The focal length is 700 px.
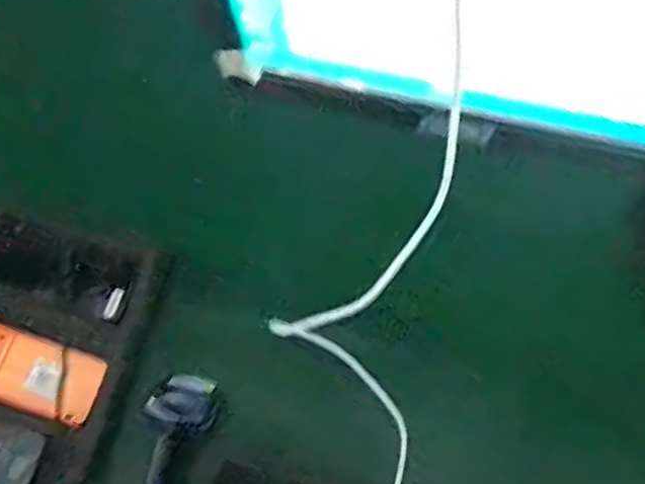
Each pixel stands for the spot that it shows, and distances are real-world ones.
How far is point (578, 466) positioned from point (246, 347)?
35.4 centimetres

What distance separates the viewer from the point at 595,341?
0.656 m

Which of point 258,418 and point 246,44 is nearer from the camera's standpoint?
point 246,44

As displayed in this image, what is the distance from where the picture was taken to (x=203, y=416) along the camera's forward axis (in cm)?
72.7

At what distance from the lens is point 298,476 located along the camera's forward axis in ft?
2.153

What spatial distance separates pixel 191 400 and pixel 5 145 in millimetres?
375

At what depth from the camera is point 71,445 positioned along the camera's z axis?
0.753 metres

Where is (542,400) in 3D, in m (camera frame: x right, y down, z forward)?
(0.212, 0.153, 0.656)

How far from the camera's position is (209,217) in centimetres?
80.2

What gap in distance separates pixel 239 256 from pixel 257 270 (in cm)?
2.9

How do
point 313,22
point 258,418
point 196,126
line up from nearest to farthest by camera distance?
point 313,22
point 258,418
point 196,126

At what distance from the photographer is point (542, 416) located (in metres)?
0.651

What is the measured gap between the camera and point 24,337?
793 millimetres

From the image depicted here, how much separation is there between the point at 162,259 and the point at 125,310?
72 mm

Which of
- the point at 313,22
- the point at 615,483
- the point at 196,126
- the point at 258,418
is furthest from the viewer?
the point at 196,126

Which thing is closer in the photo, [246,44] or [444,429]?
[246,44]

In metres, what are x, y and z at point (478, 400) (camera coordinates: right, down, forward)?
(0.151, 0.154, 0.661)

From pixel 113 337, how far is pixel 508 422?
442mm

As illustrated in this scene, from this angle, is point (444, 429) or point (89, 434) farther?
point (89, 434)

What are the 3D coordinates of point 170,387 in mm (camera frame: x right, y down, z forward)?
(-163, 156, 739)

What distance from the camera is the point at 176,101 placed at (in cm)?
79.6

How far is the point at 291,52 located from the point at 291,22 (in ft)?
0.083

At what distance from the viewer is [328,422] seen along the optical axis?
0.671 metres
